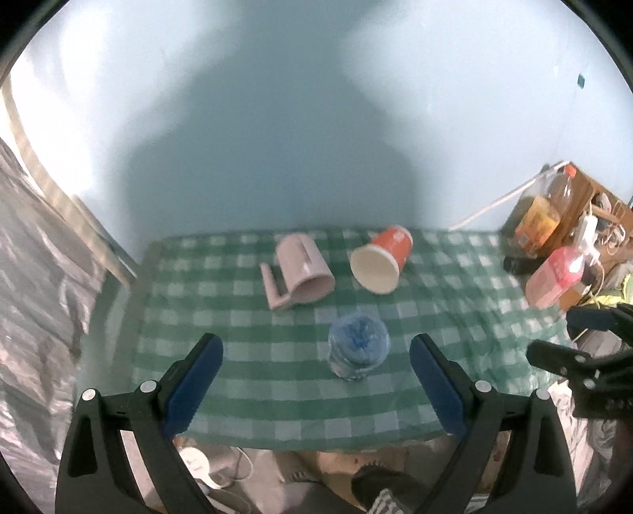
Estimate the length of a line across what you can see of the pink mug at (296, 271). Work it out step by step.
Actual size: about 11.4 cm
Edge pixels: (288, 235), (304, 304)
Apparent size = sqrt((304 - 288)^2 + (304 - 235)^2) = 71 px
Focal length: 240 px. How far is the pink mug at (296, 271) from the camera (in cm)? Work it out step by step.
Distance = focal length * actual size / apparent size = 240 * 11.4 / 71 = 38.5 cm
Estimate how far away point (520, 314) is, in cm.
36.0
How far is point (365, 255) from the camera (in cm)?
37.4
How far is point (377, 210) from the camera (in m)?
0.457
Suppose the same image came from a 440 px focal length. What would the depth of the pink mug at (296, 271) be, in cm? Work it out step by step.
Distance = focal length * actual size / apparent size = 440 * 11.4 / 71 = 70.6 cm
